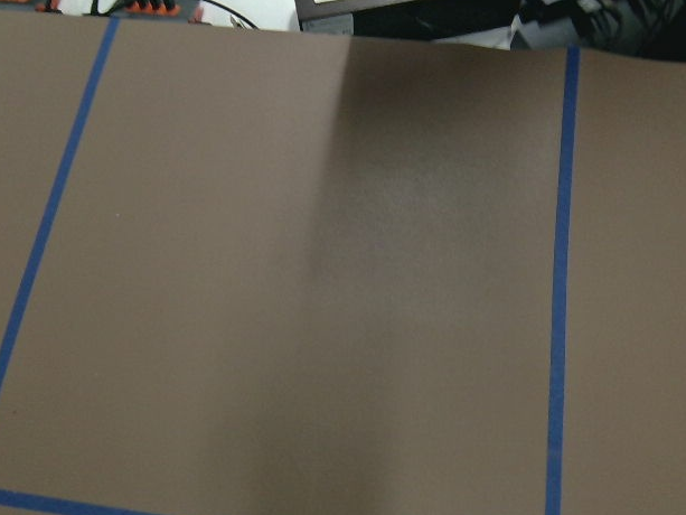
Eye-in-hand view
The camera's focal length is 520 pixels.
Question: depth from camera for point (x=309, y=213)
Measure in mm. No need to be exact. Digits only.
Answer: 355

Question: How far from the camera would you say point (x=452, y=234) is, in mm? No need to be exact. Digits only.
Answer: 351

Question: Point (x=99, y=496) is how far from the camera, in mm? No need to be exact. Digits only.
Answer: 347

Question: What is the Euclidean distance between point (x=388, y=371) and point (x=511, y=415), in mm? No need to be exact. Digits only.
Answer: 87

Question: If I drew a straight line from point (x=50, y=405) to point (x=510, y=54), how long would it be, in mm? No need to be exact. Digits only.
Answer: 398

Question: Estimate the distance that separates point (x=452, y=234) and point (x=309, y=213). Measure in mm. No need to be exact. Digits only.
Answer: 99

